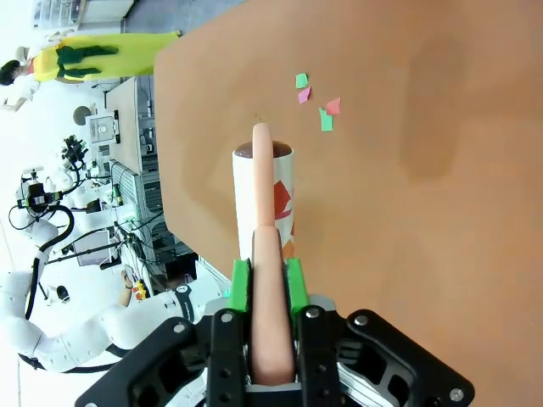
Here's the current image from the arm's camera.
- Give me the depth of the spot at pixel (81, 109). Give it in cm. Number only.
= 347.3
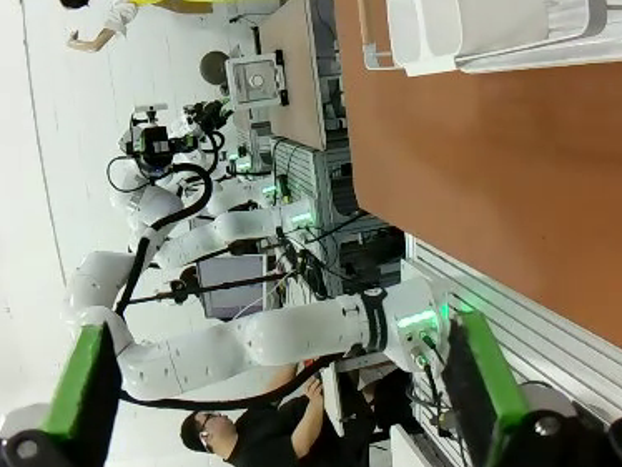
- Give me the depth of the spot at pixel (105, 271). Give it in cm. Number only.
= 119.9
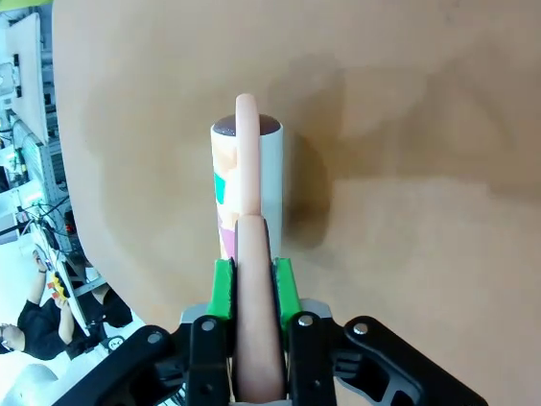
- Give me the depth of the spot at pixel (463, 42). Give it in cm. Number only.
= 14.7
